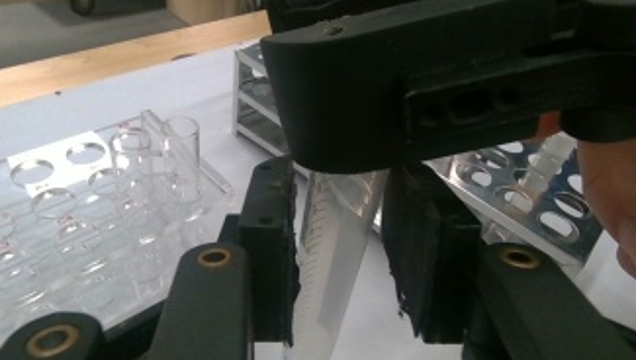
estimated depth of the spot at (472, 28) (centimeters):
6
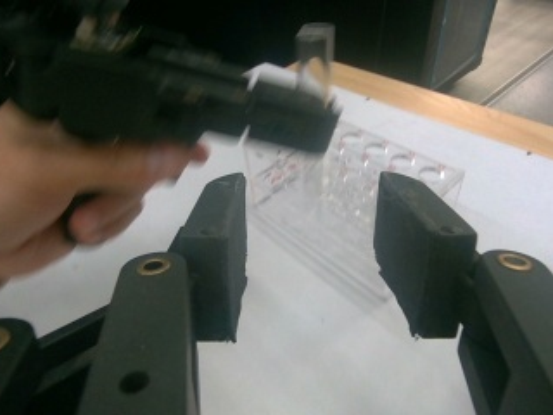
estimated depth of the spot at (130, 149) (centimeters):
16
